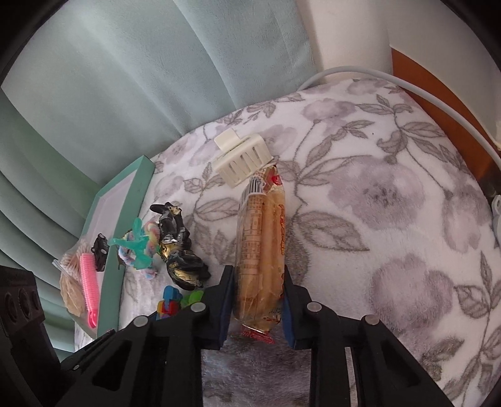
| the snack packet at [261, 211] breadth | 2.5cm |
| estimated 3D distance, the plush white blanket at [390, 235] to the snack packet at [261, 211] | 8.5cm |
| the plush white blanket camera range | 10.1cm |
